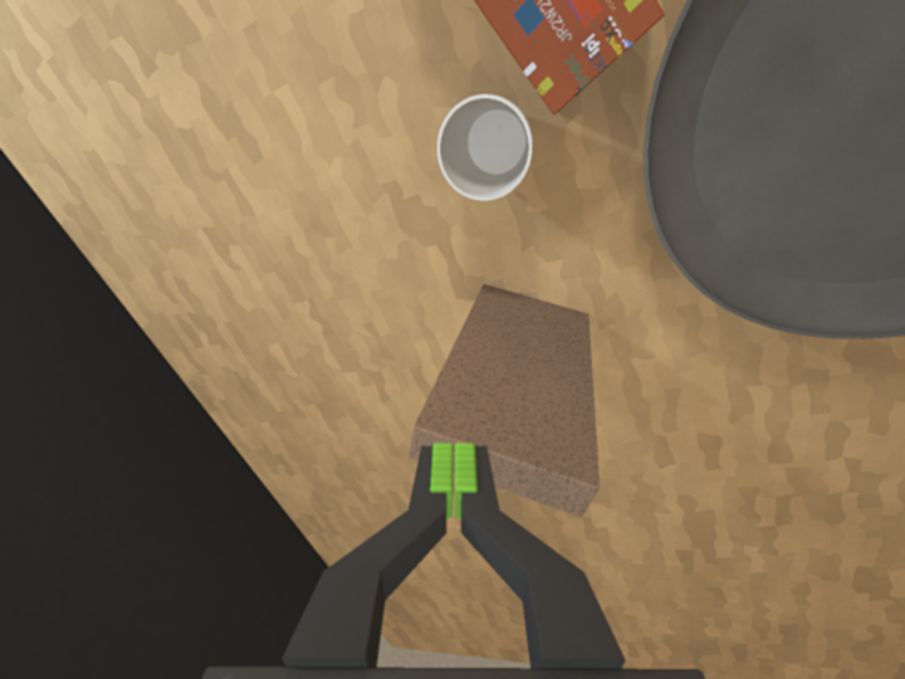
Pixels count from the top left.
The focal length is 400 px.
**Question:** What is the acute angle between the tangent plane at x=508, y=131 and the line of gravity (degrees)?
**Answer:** 90

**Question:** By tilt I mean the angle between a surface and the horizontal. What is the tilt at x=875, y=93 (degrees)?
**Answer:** 0

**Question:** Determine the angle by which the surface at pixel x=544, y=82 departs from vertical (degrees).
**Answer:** 90

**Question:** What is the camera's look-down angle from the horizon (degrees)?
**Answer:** 56

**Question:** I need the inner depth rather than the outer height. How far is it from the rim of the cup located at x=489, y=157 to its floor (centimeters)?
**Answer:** 4

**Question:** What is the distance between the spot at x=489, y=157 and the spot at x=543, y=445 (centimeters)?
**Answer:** 18

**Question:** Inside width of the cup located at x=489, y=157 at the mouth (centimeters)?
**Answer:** 5

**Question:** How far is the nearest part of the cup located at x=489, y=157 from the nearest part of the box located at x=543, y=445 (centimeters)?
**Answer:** 7

